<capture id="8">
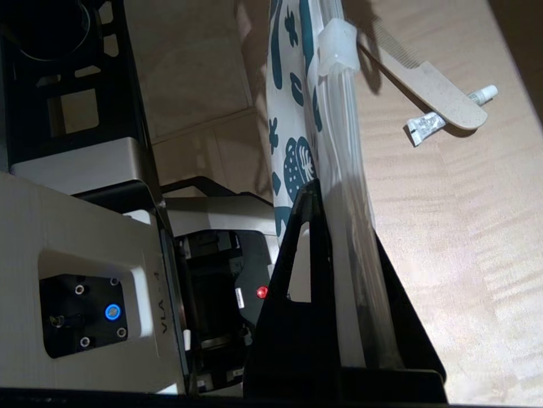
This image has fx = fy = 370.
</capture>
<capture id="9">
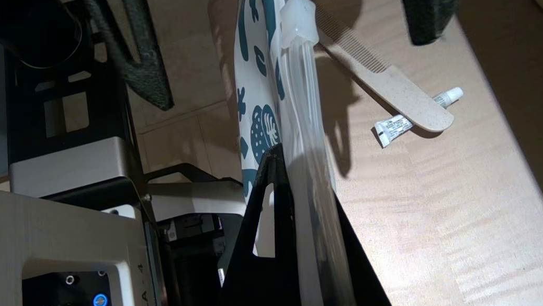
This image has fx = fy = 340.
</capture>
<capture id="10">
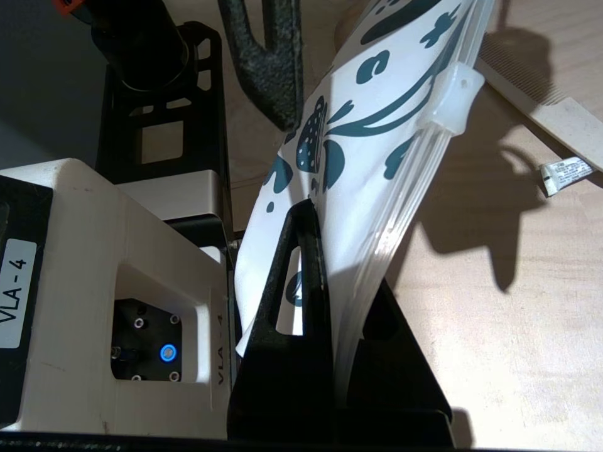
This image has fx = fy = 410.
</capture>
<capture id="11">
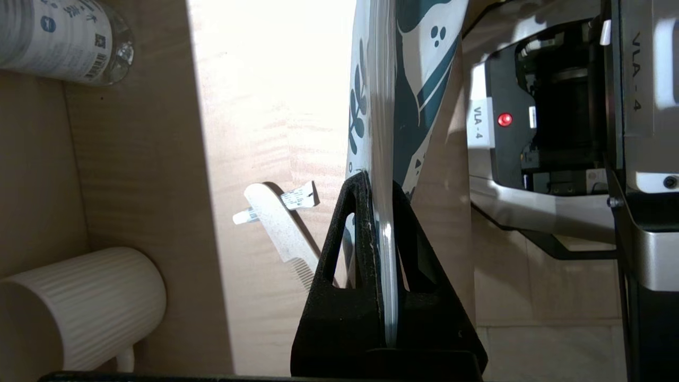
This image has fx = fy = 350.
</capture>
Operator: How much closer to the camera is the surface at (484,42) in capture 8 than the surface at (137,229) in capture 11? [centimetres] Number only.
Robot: 4.2
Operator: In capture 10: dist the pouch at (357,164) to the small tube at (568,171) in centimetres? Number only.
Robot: 20.9
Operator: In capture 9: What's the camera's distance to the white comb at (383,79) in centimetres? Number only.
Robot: 26.7
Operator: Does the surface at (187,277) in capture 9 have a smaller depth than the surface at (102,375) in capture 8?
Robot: no
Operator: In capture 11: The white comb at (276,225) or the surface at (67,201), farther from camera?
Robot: surface at (67,201)
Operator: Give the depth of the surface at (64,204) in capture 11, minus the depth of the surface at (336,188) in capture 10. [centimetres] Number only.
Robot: 22.2
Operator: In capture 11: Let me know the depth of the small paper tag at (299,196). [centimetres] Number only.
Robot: 25.9
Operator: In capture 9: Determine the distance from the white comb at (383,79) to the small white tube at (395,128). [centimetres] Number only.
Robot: 3.9
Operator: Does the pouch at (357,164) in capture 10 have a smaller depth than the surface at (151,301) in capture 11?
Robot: yes
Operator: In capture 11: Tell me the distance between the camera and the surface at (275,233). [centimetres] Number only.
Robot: 26.2
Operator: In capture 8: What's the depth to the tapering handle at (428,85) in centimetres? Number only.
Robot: 26.1
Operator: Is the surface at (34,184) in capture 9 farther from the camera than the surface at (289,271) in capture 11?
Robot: yes
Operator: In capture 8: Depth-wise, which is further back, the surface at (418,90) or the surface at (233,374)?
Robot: surface at (233,374)
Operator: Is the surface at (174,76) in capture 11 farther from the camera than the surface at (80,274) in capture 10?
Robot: yes
